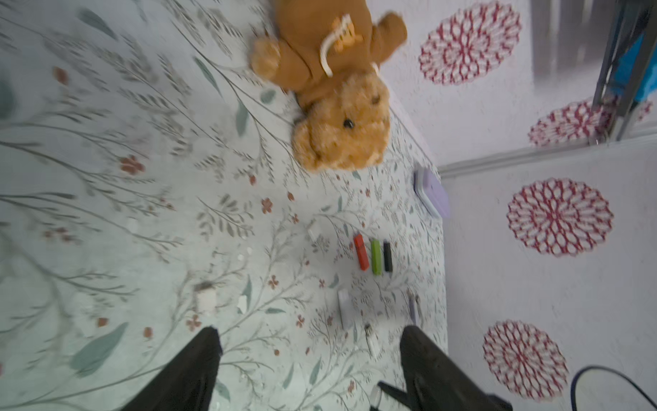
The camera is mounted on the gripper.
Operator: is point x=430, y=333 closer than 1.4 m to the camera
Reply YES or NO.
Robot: YES
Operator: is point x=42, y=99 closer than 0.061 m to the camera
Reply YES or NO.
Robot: NO
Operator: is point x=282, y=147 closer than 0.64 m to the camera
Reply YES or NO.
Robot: YES
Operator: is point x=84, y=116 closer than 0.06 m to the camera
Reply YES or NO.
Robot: NO
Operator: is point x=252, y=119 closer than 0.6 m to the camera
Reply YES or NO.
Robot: YES
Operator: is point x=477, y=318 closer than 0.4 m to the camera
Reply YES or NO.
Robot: NO
